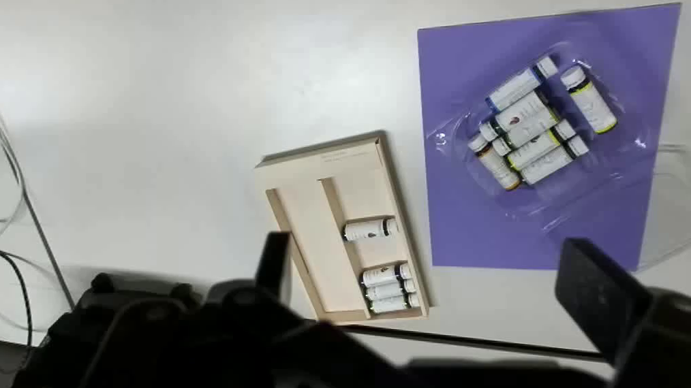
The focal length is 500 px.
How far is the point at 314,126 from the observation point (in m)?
0.667

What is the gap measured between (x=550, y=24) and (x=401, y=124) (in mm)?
199

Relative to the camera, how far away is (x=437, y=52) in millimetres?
581

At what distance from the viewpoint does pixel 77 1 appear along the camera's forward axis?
2.195 ft

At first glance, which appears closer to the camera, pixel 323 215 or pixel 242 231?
pixel 323 215

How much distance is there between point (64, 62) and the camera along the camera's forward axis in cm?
72.1

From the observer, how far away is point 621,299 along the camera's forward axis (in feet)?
0.397

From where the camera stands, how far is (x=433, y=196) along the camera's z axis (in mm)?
668

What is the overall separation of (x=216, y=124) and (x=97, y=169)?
246 millimetres

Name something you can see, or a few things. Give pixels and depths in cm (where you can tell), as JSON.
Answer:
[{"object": "single bottle", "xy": [369, 229], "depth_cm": 69.4}, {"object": "tan wooden box", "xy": [319, 162], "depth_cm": 65.7}, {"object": "purple sheet", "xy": [461, 235], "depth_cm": 68.7}, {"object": "white counter", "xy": [167, 86], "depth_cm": 69.7}, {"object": "clear plastic container", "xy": [689, 204]}]

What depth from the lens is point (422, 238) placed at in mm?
707

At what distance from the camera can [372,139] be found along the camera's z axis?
2.096ft

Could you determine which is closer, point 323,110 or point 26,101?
point 323,110

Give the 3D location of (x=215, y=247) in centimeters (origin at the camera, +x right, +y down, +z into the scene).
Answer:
(-21.4, 8.8, 81.6)

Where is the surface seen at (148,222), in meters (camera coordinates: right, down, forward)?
(-0.330, 0.049, 0.828)

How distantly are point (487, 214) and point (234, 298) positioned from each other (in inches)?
23.19

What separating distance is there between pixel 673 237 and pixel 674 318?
0.615 m

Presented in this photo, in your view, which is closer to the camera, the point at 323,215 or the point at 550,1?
the point at 550,1
